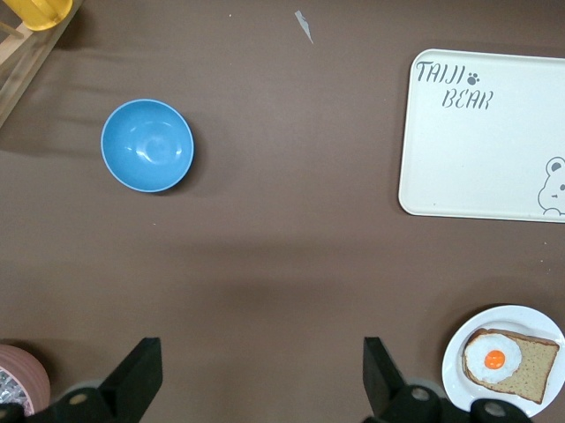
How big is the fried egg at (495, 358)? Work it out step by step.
Real span ≈ 9.3 cm
Endpoints: (464, 358), (521, 358)
Span in pixels = 521 - 464 = 57 px
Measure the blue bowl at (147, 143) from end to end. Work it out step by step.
Real span ≈ 13.4 cm
Endpoints: (113, 112), (180, 178)
Span in pixels = sqrt((180 - 113)^2 + (178 - 112)^2) = 94 px
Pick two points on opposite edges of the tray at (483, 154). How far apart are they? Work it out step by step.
Real span ≈ 26.8 cm
Endpoints: (481, 218), (490, 53)
Span in pixels = sqrt((490 - 481)^2 + (218 - 53)^2) = 165 px
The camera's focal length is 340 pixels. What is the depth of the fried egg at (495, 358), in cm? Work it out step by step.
Distance from the camera = focal length * real span / span in pixels = 340 * 9.3 / 57 = 55.5 cm
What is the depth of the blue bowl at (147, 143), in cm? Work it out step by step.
Distance from the camera = focal length * real span / span in pixels = 340 * 13.4 / 94 = 48.5 cm
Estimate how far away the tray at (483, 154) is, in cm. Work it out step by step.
Distance from the camera = focal length * real span / span in pixels = 340 * 26.8 / 165 = 55.2 cm
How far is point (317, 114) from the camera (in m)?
0.548
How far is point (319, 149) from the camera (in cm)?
55.6
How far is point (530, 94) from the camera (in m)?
0.555
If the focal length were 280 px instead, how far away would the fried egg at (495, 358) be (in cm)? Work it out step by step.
Distance from the camera = focal length * real span / span in pixels = 280 * 9.3 / 57 = 45.7 cm
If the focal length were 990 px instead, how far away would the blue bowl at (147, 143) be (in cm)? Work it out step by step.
Distance from the camera = focal length * real span / span in pixels = 990 * 13.4 / 94 = 141.1 cm
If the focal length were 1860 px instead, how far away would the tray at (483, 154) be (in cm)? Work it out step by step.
Distance from the camera = focal length * real span / span in pixels = 1860 * 26.8 / 165 = 302.1 cm
